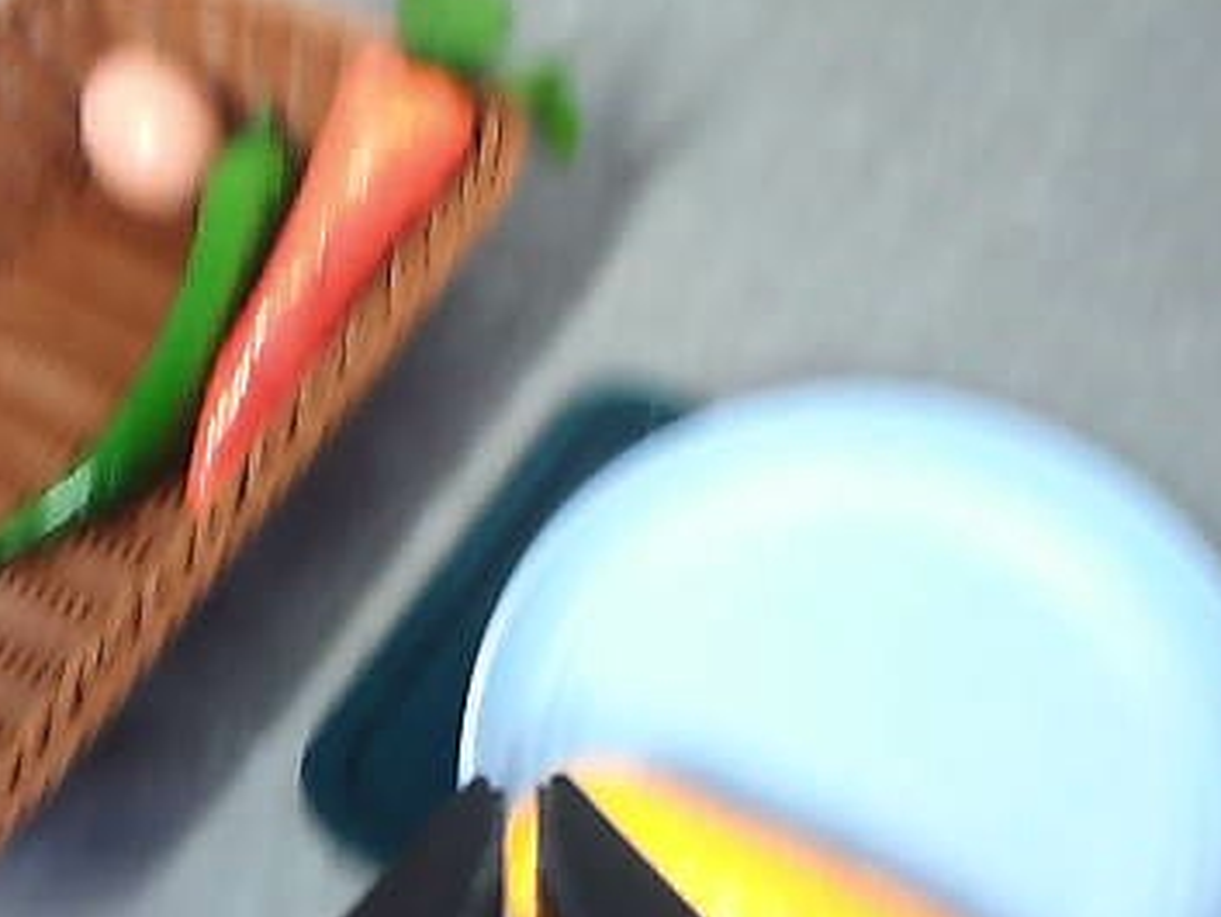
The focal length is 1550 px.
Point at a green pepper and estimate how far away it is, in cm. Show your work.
Pixel: (250, 178)
Edge pixels: (47, 542), (292, 157)
Span in the image = sqrt((292 - 47)^2 + (542 - 157)^2) = 456 px
True span ≈ 14.2 cm
Distance = focal length * true span / span in the image = 1550 * 14.2 / 456 = 48.3 cm
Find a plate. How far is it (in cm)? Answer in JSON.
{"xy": [887, 610], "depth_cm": 42.5}
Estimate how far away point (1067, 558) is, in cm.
41.3
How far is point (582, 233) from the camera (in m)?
0.518
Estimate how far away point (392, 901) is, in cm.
9.7
